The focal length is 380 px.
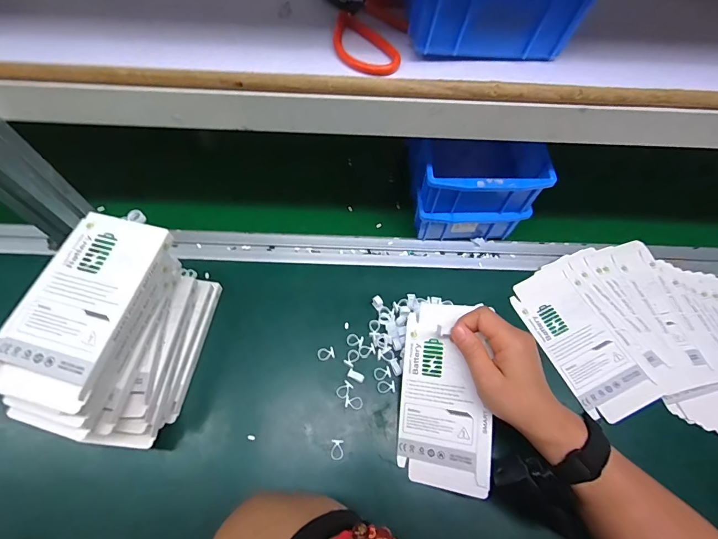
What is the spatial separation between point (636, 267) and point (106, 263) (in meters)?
0.567

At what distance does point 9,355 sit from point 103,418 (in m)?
0.084

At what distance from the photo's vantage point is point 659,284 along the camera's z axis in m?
0.458

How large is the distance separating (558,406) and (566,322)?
0.139 metres

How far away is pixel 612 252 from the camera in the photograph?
47.9 centimetres

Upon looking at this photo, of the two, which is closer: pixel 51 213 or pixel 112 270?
pixel 112 270

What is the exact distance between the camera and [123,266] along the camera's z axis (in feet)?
1.029

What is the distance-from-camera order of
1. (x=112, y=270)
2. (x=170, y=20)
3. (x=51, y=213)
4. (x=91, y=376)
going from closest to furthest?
1. (x=91, y=376)
2. (x=112, y=270)
3. (x=51, y=213)
4. (x=170, y=20)

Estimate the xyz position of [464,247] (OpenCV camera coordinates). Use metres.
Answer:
(0.138, -0.029, 0.501)

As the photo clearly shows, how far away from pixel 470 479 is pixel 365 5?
0.439 metres

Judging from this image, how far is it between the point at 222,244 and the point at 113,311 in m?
0.207

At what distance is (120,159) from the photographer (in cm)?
53.4

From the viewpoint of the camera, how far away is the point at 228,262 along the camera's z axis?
474 mm

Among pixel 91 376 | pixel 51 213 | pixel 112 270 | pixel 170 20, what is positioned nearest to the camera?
pixel 91 376

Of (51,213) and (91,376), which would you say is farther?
(51,213)

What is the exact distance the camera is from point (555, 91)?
0.993 ft

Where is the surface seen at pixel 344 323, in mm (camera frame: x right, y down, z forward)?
(-17, 62, 441)

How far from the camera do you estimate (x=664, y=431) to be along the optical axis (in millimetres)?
407

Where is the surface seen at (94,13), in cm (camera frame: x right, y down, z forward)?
(-32.8, -31.8, 47.5)

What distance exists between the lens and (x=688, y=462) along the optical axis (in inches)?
15.77

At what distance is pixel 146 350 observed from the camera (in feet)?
1.148

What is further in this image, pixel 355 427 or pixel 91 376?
pixel 355 427

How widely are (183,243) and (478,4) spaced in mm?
409
